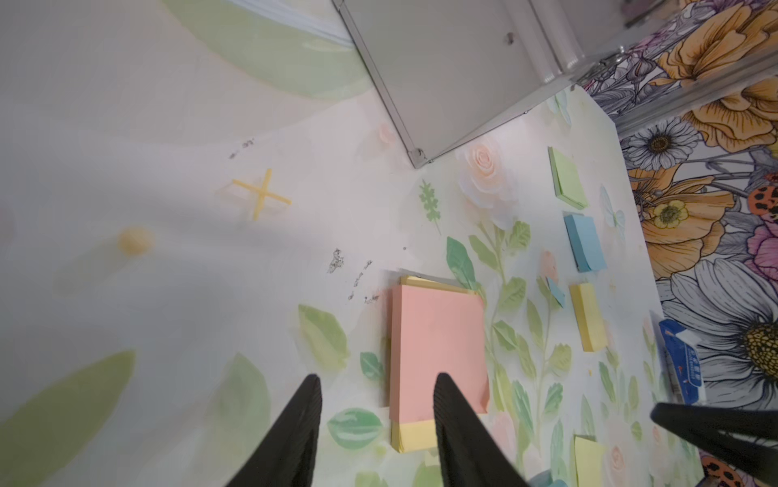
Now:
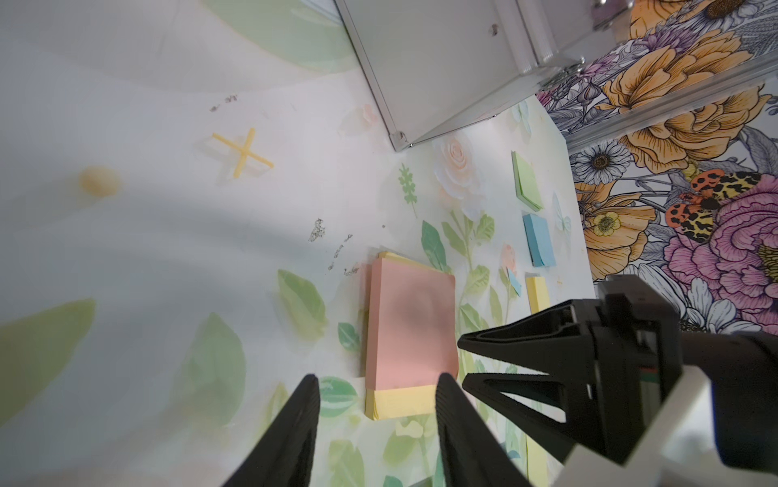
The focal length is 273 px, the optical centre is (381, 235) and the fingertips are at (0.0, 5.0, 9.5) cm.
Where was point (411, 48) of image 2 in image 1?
[423, 65]
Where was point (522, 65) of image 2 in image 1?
[544, 74]
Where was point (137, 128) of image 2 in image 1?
[164, 186]
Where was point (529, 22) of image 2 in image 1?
[548, 28]
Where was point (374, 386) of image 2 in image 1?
[398, 415]
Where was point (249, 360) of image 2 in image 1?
[273, 397]
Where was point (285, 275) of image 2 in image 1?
[305, 310]
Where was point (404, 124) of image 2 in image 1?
[421, 141]
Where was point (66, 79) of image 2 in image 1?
[100, 151]
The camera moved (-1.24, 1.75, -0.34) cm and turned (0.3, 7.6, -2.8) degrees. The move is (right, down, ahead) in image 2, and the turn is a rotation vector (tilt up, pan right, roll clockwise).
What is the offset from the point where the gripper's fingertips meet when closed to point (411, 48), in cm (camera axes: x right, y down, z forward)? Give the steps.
Match in image 1: (423, 65)
Lens distortion: small, but non-square pixels can throw off triangulation
Depth ≈ 20.6 cm
Right of the camera ≈ 2.3 cm
Down from the camera ≈ -13.2 cm
From the fingertips = (right, down, depth) - fingertips = (2.3, -13.2, 20.6) - (0.0, 5.0, 9.5) = (2.3, -18.2, 11.1) cm
Between the fingers? no
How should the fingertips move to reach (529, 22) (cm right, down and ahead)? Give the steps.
Match in image 1: (548, 28)
Lens distortion: small, but non-square pixels can throw off triangulation
Depth ≈ 15.6 cm
Right of the camera ≈ 8.5 cm
Down from the camera ≈ -11.4 cm
From the fingertips = (right, down, depth) - fingertips = (8.5, -11.4, 15.6) - (0.0, 5.0, 9.5) = (8.5, -16.4, 6.1) cm
Between the fingers? no
